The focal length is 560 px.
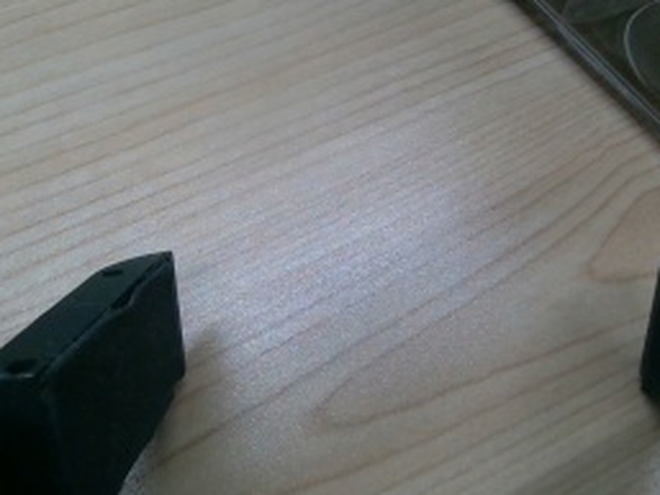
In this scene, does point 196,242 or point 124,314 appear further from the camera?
point 196,242

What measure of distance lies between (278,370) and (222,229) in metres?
0.039

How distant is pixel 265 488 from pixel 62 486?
0.057 meters

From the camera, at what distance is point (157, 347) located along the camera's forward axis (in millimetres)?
90

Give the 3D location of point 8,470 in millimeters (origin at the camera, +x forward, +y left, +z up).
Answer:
(68, 38, -27)

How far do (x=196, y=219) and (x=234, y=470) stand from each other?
2.43 inches

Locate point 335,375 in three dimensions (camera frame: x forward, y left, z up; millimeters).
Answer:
(127, -1, -29)

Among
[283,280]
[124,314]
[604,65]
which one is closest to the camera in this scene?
[124,314]

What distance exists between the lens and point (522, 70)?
0.545ft

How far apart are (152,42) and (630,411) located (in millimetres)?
163

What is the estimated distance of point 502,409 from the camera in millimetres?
123

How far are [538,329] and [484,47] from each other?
9.0 centimetres

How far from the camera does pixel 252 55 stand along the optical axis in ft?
0.551

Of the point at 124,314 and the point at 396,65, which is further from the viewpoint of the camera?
the point at 396,65

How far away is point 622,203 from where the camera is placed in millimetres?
146

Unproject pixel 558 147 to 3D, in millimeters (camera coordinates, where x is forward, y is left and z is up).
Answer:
(154, -65, 28)

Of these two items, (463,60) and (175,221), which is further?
(463,60)

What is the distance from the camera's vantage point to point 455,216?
144mm

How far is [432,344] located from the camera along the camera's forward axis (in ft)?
0.427

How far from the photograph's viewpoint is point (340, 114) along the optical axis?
158 mm

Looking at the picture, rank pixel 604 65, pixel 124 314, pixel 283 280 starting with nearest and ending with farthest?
1. pixel 124 314
2. pixel 283 280
3. pixel 604 65

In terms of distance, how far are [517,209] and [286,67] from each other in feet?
0.257

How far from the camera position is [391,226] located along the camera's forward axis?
14.3cm
